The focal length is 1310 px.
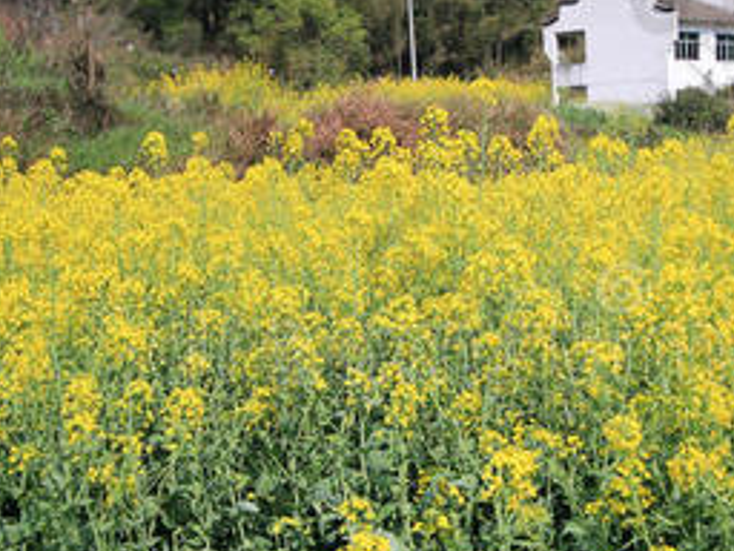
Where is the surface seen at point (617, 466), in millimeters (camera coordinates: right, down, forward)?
(522, 397, 2688)

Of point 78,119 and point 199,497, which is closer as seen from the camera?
point 199,497

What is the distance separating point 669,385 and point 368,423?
3.08 ft

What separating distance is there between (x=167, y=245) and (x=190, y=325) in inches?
39.4

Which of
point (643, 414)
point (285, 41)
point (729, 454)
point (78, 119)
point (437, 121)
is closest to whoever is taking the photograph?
point (729, 454)

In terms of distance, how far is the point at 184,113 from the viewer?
17.5m

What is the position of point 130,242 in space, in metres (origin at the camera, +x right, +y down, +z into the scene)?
(-0.95, -0.13, 5.41)

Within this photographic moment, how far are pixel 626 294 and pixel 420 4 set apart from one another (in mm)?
45375

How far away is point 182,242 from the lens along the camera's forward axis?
213 inches

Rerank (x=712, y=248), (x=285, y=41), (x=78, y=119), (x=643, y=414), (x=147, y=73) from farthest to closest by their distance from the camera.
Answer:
(x=285, y=41)
(x=147, y=73)
(x=78, y=119)
(x=712, y=248)
(x=643, y=414)

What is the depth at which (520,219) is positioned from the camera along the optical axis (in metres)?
5.27

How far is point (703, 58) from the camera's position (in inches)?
1736

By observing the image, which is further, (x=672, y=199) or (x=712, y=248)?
(x=672, y=199)

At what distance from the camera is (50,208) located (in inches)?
262

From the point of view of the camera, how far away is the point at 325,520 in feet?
10.3

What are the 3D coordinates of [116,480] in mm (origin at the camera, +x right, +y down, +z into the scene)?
(-584, 481, 3124)

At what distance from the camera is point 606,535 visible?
2.73 meters

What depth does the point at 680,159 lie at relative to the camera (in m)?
7.36

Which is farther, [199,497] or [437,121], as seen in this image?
[437,121]

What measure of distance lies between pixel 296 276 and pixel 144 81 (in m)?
17.6

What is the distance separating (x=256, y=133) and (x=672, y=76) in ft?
99.5

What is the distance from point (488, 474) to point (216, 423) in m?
1.00

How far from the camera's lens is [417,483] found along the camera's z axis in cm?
322
